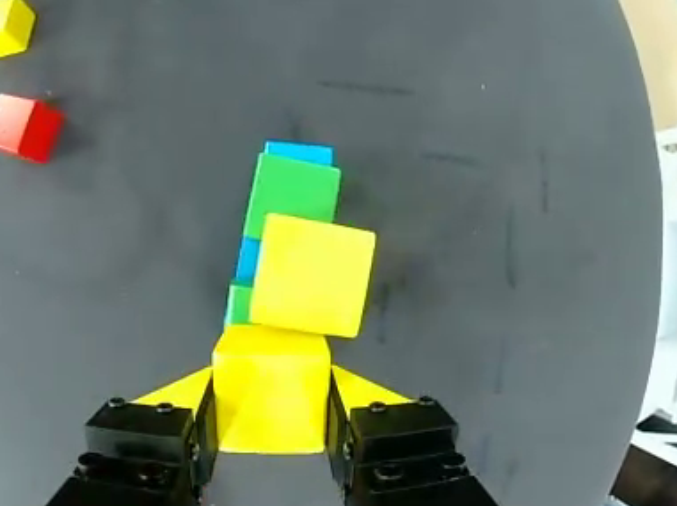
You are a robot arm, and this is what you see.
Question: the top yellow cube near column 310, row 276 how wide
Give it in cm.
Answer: Looks like 3.0 cm.

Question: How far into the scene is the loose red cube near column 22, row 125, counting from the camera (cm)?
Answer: 14.9 cm, roughly.

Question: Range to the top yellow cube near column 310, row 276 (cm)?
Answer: It's roughly 9.8 cm from the lens.

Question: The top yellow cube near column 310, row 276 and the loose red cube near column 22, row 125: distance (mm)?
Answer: Roughly 163 mm in a straight line.

